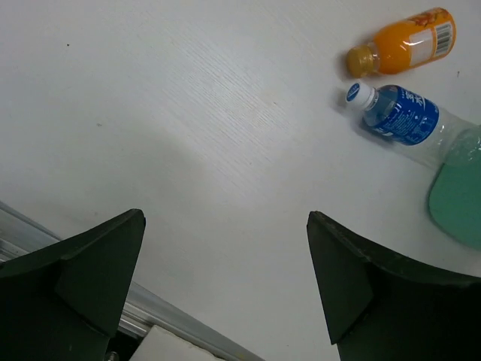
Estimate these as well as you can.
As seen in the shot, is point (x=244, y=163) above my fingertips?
yes

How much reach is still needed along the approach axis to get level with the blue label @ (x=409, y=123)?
around 21.5 centimetres

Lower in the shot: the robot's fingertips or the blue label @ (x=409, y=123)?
the robot's fingertips

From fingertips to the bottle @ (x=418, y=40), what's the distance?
around 35.7 centimetres

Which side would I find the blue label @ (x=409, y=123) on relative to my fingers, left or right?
right

